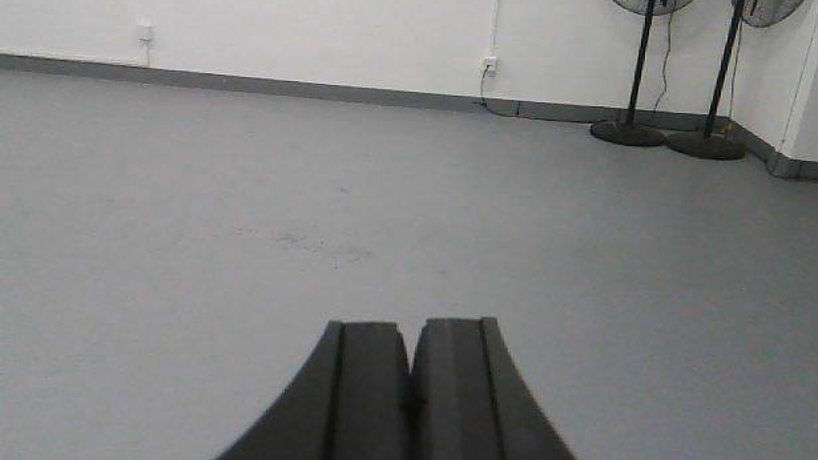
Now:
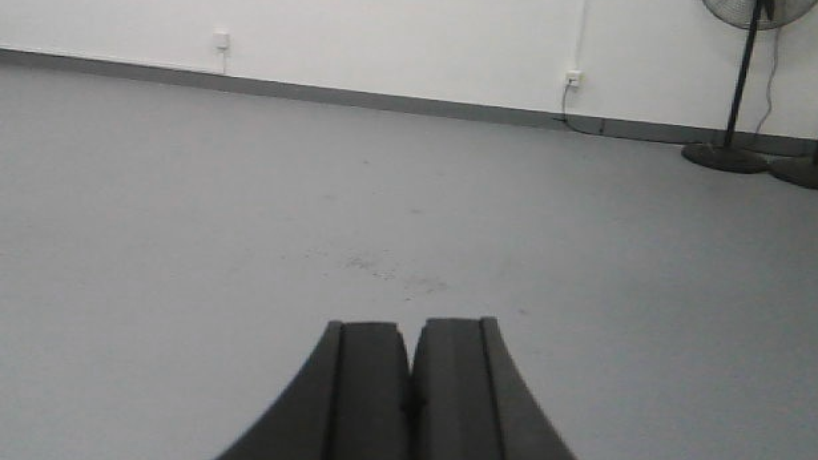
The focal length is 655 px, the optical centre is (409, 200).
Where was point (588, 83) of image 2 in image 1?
[504, 68]
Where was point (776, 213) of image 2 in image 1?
[670, 180]
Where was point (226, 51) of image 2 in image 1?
[150, 43]
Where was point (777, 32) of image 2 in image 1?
[670, 17]
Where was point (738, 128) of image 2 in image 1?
[639, 106]
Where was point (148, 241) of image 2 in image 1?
[79, 226]
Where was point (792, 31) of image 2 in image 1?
[683, 15]
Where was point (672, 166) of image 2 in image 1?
[581, 143]
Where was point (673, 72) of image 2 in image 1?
[580, 56]
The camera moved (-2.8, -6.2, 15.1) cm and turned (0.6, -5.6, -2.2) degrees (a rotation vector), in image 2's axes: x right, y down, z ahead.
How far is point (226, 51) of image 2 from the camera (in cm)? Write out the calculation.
Match in image 1: (150, 43)
Lens distortion: small
With the camera's turn undone = (150, 43) rotated by (-0.6, 5.6, 2.2) degrees = (228, 47)
Parallax in y = 47 − 51 = -4 px, too small to triangulate
Estimated depth ≈ 393.3 cm
